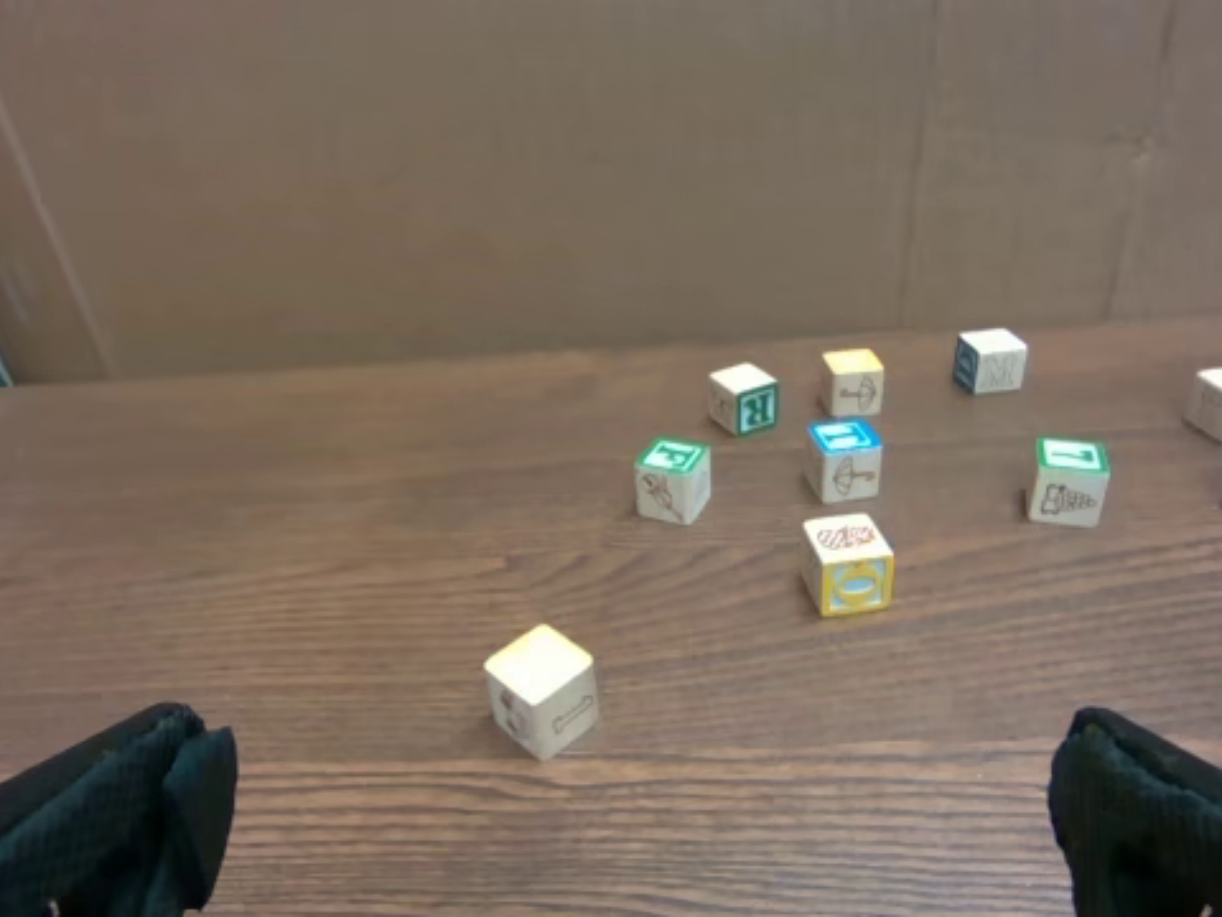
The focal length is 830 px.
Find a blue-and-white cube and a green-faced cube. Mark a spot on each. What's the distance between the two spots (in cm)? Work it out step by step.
Blue-and-white cube: pixel (846, 444), depth: about 41.7 cm
Green-faced cube: pixel (1073, 459), depth: about 38.5 cm
Offset across the image: about 9.8 cm
Depth offset = 41.7 - 38.5 = 3.2 cm
Distance = sqrt(offset across the image^2 + depth offset^2) = sqrt(9.8^2 + 3.2^2) = 10.3 cm
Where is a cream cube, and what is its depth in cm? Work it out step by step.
Pixel: (540, 671)
Edge pixels: (513, 642), (576, 737)
Apparent size = sqrt((576 - 513)^2 + (737 - 642)^2) = 114 px
Actual size: about 4.2 cm
Depth = focal length * actual size / apparent size = 830 * 4.2 / 114 = 30.6 cm
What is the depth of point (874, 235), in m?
0.583
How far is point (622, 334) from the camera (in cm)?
63.8
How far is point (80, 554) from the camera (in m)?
0.443
